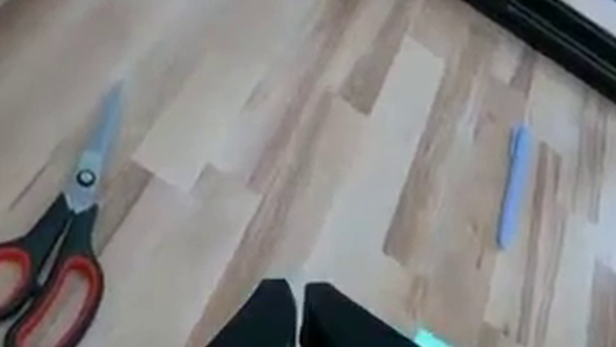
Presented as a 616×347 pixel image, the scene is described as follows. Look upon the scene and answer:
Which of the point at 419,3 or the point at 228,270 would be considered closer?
the point at 228,270

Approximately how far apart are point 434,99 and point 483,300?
7.72 inches

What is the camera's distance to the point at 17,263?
0.361 meters

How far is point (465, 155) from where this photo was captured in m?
0.604

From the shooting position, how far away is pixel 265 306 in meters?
0.090

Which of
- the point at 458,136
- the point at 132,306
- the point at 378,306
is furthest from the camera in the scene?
the point at 458,136

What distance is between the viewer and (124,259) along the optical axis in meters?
0.400

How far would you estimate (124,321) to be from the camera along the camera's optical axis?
1.241ft

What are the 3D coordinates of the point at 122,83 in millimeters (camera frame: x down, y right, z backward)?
(-65, -135, -471)

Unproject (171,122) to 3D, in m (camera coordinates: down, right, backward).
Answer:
(-0.037, -0.099, -0.473)

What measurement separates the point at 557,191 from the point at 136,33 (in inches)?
15.92

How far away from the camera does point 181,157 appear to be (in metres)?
0.461

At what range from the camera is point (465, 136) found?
24.34 inches

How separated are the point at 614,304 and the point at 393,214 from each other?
0.222 m

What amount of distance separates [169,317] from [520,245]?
12.53 inches

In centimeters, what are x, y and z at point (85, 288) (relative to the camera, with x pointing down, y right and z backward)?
(6.7, -13.0, -37.3)

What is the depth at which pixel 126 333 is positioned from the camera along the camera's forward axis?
0.375 meters

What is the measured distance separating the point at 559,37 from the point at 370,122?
29.2 centimetres

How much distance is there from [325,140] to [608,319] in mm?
284

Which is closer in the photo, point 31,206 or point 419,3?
point 31,206

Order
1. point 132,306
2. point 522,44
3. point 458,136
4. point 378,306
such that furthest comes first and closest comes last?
point 522,44 > point 458,136 > point 378,306 > point 132,306

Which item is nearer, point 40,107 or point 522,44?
point 40,107

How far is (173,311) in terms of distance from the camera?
39.7cm
